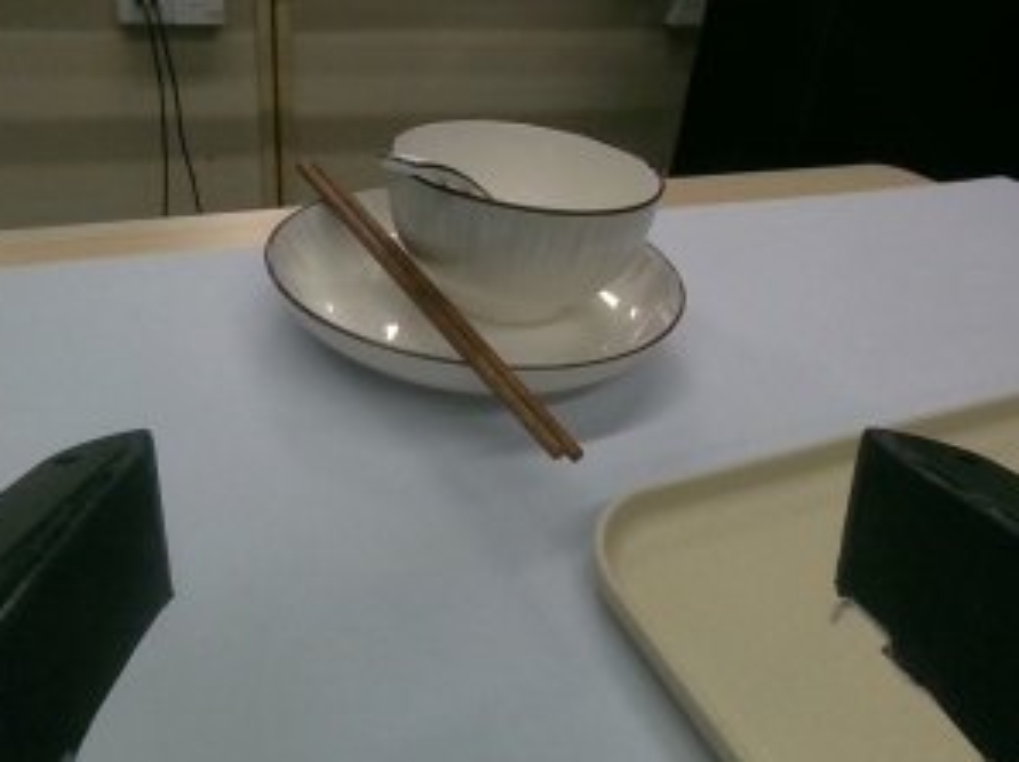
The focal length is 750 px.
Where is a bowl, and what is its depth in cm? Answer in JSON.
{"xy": [523, 252], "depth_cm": 27.8}
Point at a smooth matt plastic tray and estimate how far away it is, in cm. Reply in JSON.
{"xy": [838, 746], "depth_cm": 18.5}
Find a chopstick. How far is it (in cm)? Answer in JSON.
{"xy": [557, 441], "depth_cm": 22.6}
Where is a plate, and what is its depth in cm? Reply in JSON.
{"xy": [639, 320], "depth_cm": 32.5}
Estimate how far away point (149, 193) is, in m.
1.421
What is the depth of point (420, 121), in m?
1.586
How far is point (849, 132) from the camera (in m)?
1.349
